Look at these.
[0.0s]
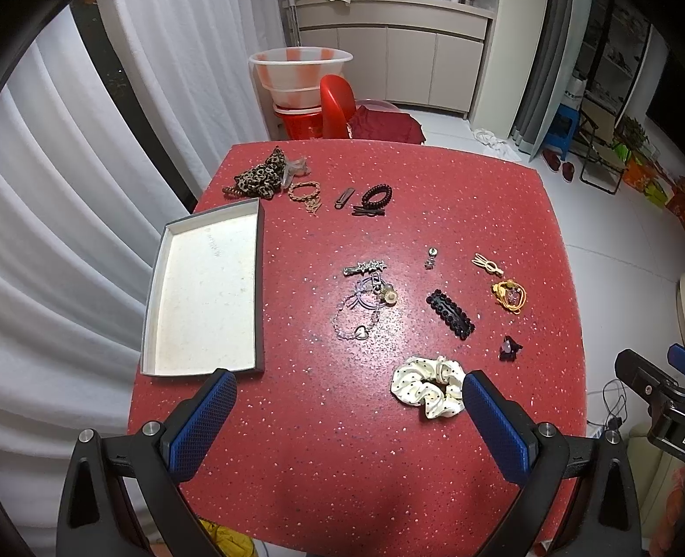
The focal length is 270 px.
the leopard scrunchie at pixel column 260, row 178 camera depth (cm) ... 47.4
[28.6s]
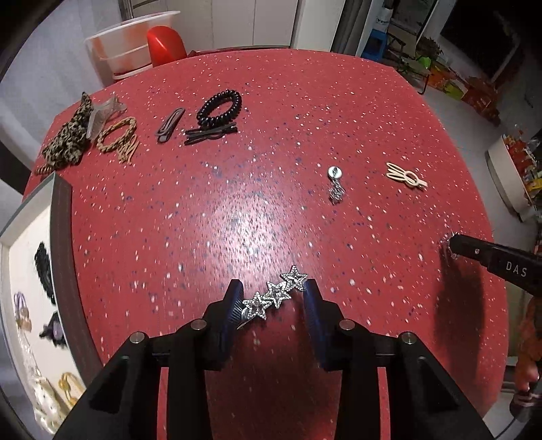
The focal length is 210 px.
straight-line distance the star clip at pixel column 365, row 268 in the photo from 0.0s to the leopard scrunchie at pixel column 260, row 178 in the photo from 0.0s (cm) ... 26.9
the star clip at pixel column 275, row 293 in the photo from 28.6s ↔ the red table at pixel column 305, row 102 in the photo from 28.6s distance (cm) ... 22.3
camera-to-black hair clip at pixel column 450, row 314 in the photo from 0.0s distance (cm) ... 35.6
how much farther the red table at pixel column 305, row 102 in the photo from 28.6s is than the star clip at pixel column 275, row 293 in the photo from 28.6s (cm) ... 7.6
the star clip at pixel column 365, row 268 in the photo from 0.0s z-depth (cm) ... 39.9
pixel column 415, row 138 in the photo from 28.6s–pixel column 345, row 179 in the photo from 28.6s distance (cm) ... 16.6
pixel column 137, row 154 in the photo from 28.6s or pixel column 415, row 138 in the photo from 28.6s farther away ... pixel column 415, row 138 in the photo from 28.6s
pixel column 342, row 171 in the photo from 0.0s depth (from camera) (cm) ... 51.2
